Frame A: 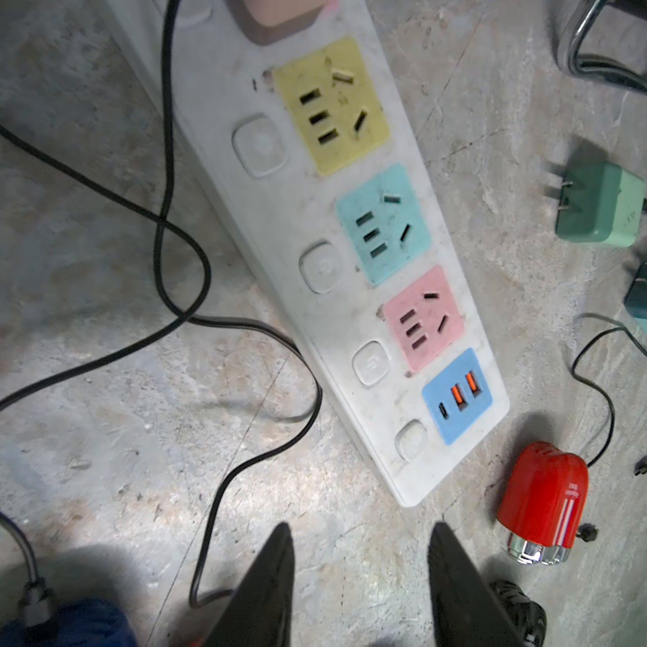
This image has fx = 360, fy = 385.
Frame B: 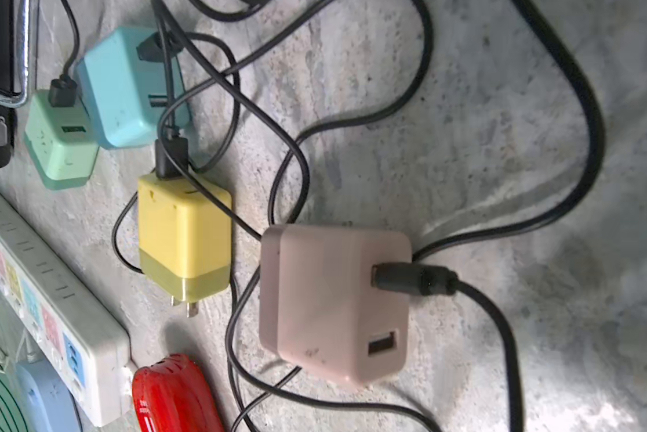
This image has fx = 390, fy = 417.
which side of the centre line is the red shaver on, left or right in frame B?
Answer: left
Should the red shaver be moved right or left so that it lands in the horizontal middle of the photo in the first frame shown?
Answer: left
